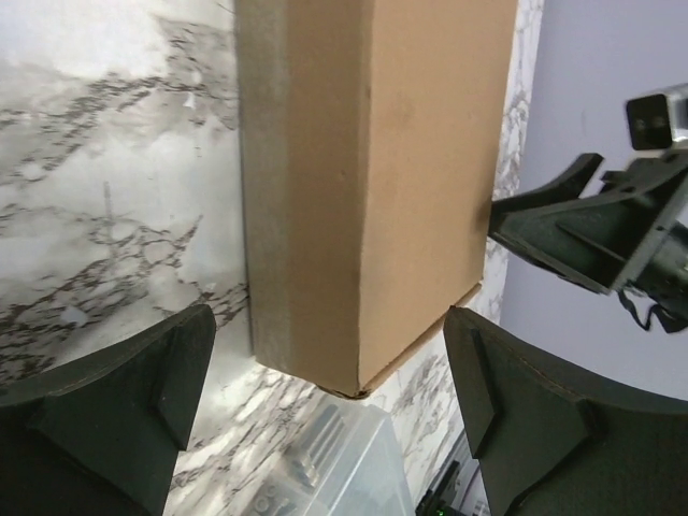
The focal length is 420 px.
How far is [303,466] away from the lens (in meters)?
0.25

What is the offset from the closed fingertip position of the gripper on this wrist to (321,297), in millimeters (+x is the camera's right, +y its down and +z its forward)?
(-4, -4, 29)

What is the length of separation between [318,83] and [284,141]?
0.087ft

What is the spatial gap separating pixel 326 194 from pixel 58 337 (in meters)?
0.10

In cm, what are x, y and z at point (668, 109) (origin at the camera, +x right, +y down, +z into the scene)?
(22.5, -10.8, 29.3)

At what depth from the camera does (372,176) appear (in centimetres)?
15.9

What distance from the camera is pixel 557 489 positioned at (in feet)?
0.24

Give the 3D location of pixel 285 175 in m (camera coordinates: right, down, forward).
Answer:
(-0.025, -0.036, 0.172)

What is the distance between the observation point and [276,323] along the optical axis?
0.20m

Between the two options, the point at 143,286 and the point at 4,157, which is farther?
the point at 143,286

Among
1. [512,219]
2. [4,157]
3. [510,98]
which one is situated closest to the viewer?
[4,157]

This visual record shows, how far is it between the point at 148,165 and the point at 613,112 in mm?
653

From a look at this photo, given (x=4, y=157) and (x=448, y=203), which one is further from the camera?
(x=448, y=203)

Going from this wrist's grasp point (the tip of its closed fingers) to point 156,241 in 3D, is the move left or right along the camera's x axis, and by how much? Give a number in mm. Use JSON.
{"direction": "left", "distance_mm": 65}

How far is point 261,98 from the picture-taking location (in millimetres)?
169

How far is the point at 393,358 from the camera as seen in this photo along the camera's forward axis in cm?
20.9

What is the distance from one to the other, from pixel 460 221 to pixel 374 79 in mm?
132

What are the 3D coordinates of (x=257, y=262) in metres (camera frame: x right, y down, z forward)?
(-0.041, 0.000, 0.192)

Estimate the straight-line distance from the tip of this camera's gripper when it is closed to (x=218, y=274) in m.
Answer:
0.06

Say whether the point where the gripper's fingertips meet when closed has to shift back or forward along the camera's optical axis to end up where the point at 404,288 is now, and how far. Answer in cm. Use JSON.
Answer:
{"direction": "forward", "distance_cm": 5.6}

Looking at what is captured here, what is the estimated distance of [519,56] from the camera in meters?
0.52

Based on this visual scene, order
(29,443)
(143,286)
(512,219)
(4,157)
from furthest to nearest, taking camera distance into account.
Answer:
(512,219)
(143,286)
(4,157)
(29,443)

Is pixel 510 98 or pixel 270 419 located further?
pixel 510 98

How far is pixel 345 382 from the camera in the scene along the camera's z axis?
0.606 ft

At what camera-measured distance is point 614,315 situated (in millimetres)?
662

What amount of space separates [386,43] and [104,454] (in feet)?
0.48

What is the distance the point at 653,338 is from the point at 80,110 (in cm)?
77.3
